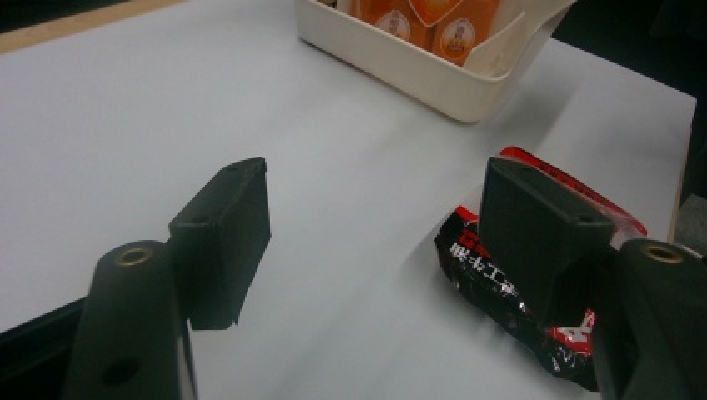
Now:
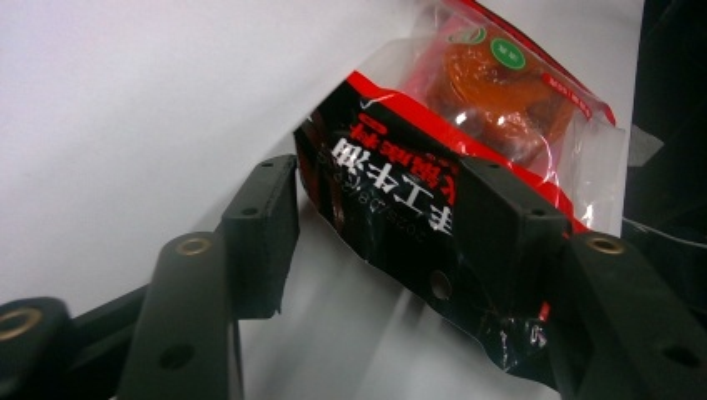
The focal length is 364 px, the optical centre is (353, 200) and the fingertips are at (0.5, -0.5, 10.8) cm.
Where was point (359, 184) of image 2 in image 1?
[464, 266]
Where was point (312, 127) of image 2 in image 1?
[440, 237]
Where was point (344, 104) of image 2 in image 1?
[455, 224]
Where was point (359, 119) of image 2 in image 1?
[463, 232]
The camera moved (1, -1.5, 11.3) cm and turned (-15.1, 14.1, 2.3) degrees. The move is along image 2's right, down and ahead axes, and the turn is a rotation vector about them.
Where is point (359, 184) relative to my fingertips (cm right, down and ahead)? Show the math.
Same point in image 1: (464, 266)
Lens distortion: small, but there's too little parallax to triangulate reliably
Depth by eye ≈ 10.7 cm
Right of the camera = (x - centre x) * depth / focal length = (359 - 353) * 10.7 / 364 = 0.2 cm
Down from the camera = (y - centre y) * depth / focal length = (184 - 200) * 10.7 / 364 = -0.5 cm
From the fingertips = (right, down, depth) - fingertips = (0.2, -0.5, 10.7) - (0.5, -0.5, 10.8) = (-0.3, 0.0, -0.1) cm
Between the fingers? yes
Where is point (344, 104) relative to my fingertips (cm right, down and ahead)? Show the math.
Same point in image 1: (455, 224)
Lens distortion: small, but there's too little parallax to triangulate reliably
Depth by eye ≈ 10.6 cm
Right of the camera = (x - centre x) * depth / focal length = (344 - 353) * 10.6 / 364 = -0.3 cm
Down from the camera = (y - centre y) * depth / focal length = (104 - 200) * 10.6 / 364 = -2.8 cm
From the fingertips = (right, down, depth) - fingertips = (-0.3, -2.8, 10.6) - (0.5, -0.5, 10.8) = (-0.8, -2.3, -0.2) cm
Between the fingers? no
